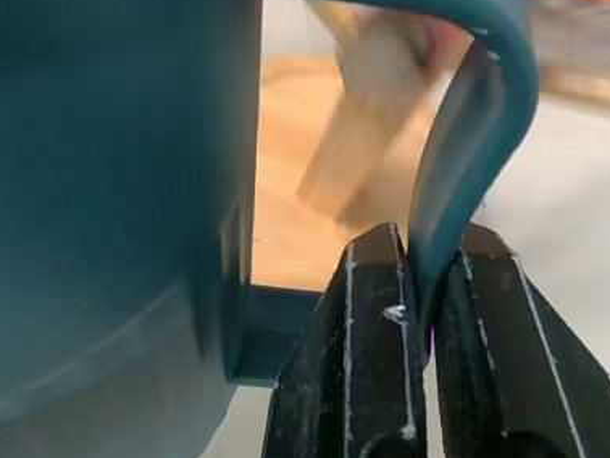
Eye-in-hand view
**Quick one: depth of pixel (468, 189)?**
7.0 cm from the camera.

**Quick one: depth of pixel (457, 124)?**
7.2 cm from the camera.

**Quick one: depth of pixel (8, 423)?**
7.8 cm from the camera.

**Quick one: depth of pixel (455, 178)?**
7.1 cm from the camera.

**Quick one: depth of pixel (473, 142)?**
6.8 cm from the camera.

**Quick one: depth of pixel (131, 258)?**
7.1 cm from the camera.

